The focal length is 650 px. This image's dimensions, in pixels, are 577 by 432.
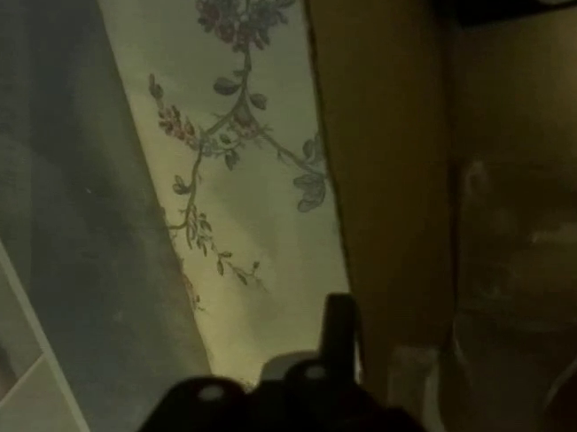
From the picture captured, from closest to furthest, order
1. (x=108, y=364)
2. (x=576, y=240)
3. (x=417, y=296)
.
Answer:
(x=417, y=296)
(x=576, y=240)
(x=108, y=364)

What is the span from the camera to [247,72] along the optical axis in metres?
0.24

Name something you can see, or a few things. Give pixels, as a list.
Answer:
- clear plastic cup (527, 269)

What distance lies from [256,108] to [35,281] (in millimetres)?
95

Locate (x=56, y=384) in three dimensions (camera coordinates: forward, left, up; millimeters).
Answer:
(232, 79, -58)

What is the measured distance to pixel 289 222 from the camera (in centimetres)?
26.3

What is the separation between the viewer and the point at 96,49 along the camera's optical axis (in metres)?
0.25

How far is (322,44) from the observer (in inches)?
4.93

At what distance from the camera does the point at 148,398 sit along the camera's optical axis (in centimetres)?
28.9

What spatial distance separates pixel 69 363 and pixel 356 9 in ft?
0.55

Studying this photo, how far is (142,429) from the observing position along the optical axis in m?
0.11

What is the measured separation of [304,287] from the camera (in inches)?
10.95

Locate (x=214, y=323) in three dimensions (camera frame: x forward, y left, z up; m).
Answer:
(0.312, 0.035, -0.051)

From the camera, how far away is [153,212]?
0.28 meters

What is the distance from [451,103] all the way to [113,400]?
0.17 meters

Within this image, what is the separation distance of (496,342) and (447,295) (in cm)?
3.3

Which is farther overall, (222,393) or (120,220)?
(120,220)

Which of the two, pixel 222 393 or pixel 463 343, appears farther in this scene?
pixel 463 343
